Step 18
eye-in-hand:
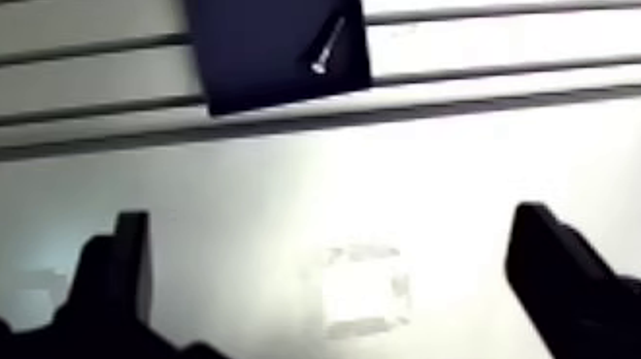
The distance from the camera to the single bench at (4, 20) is 52.4 cm.
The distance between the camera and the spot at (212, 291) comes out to 63.6 cm.
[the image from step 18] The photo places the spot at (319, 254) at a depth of 63.3 cm.
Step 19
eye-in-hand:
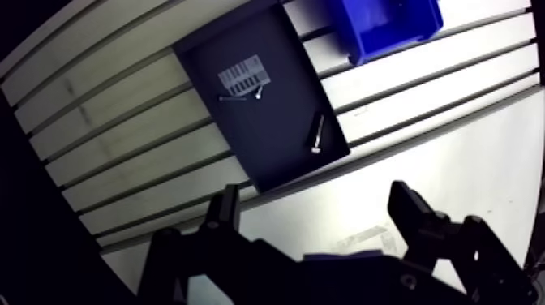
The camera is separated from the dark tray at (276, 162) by 39.6 cm.
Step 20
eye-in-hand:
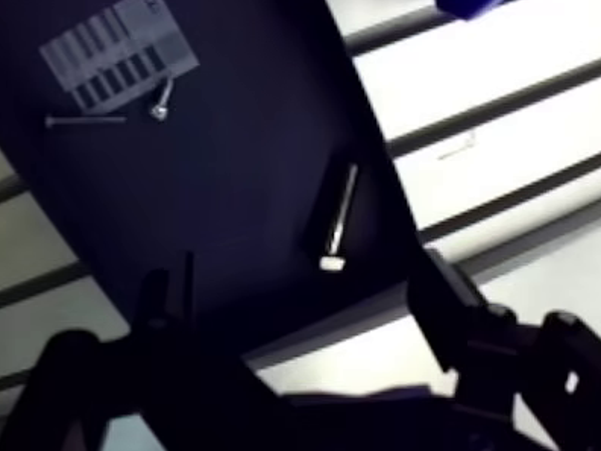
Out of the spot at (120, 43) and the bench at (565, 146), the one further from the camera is the bench at (565, 146).
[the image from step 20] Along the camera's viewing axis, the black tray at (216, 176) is 23.6 cm out.
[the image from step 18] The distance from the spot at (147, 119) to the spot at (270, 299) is 19.3 cm.
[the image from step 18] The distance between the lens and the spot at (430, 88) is 59.7 cm.
